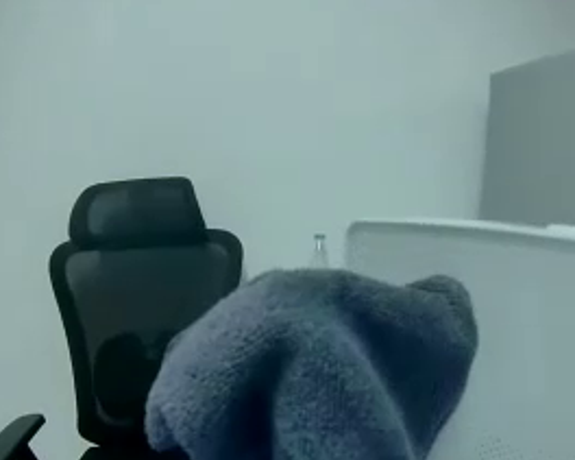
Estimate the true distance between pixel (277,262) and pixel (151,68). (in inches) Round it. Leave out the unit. 26
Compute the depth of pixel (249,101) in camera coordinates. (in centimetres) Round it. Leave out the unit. 96
